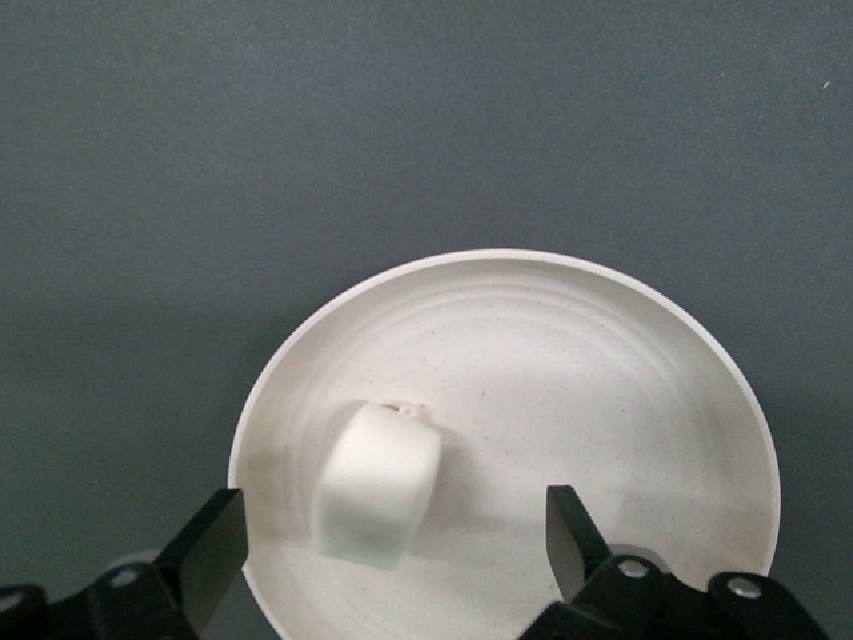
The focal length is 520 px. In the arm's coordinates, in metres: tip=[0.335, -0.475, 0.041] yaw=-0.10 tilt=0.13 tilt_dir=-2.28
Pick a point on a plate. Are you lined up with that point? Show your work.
Plate: at (555, 372)
Spot straight below the gripper: (401, 506)
Error right in the image ≈ 0.055 m
Error up in the image ≈ 0.037 m
Image right, in the arm's axes = (cos(yaw), sin(yaw)) = (cos(-0.10), sin(-0.10)) = (0.995, -0.100)
Image up, in the arm's axes = (-sin(yaw), cos(yaw)) = (0.100, 0.995)
Move = error right × image right + error up × image up = 0.055 × (0.995, -0.100) + 0.037 × (0.100, 0.995) = (0.058, 0.031) m
Target = tip + move = (0.335, -0.475) + (0.058, 0.031) = (0.393, -0.444) m
Distance to move = √(0.058² + 0.031²) = 0.066 m
Lined up (within 0.02 m)? 0.066 ≥ 0.02, so no
